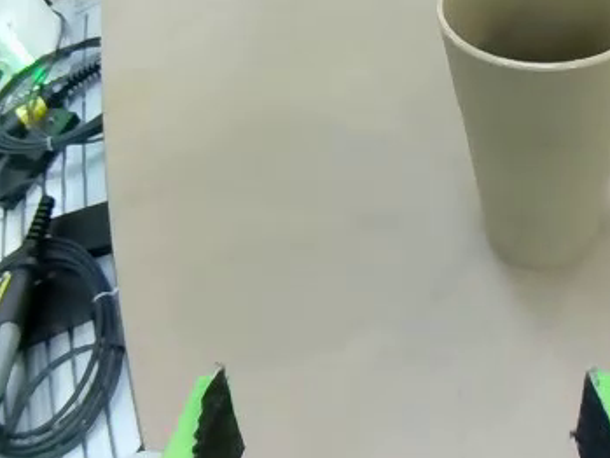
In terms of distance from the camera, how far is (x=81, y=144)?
0.739 m

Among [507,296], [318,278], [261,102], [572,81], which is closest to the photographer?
[572,81]

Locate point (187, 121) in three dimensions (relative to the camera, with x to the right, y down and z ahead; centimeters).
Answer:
(-9.3, -8.3, 49.1)

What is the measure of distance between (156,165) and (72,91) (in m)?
0.410

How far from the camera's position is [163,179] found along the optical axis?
1.508 feet

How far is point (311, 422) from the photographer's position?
0.325 m

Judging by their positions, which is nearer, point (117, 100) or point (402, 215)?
point (402, 215)

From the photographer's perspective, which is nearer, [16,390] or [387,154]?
[387,154]

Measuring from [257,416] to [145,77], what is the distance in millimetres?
332

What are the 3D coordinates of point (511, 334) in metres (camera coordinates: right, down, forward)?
(0.107, 0.057, 0.320)

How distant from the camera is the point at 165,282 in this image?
40.5 cm

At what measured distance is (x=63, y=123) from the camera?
0.759 metres

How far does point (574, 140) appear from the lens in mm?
236

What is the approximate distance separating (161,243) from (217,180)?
0.059 metres

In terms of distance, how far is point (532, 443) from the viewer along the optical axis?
28.5 centimetres

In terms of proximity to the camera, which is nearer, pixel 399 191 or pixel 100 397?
pixel 399 191

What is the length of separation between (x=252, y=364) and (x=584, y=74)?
23.7 cm

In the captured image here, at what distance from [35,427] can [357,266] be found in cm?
37.3

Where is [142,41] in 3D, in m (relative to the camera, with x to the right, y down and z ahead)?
(-0.159, -0.177, 0.580)

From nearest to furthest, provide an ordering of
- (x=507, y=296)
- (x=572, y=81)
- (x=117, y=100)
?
(x=572, y=81)
(x=507, y=296)
(x=117, y=100)

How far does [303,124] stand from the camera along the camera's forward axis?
1.479 ft

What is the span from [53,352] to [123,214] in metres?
0.218

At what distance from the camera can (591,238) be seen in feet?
1.062
